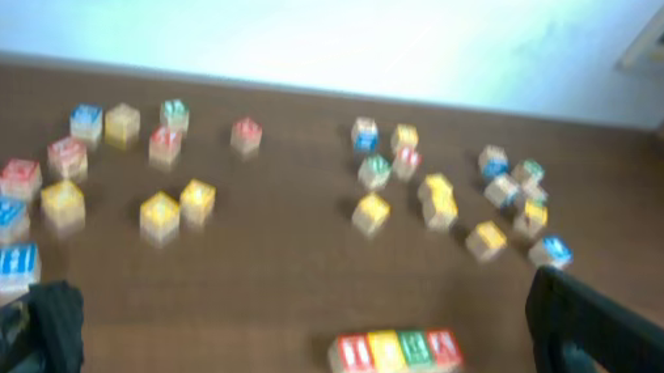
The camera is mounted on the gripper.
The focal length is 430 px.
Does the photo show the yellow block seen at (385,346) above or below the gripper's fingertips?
below
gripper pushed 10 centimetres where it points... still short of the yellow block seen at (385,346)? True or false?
true
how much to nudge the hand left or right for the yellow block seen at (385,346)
right: 8.8 centimetres
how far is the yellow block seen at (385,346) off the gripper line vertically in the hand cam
down: 27.1 centimetres
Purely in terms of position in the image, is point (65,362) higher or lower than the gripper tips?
lower
